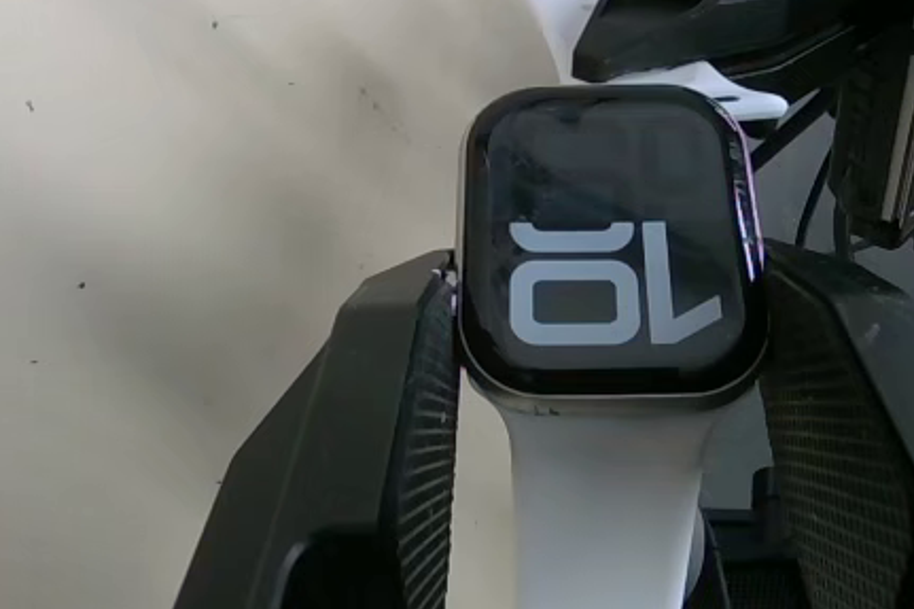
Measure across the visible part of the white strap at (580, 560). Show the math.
Real size ≈ 2.0 cm
Edges: (516, 560), (688, 560)
Size in pixels = 688 − 516 = 172 px
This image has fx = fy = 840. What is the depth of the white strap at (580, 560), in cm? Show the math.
Distance from the camera = focal length × real size / size in pixels = 840 × 2.0 / 172 = 9.8 cm
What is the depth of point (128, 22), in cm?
17.1
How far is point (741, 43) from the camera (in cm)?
11.9
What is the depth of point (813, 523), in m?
0.079
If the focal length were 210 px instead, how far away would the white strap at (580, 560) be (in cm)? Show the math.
Distance from the camera = focal length × real size / size in pixels = 210 × 2.0 / 172 = 2.4 cm
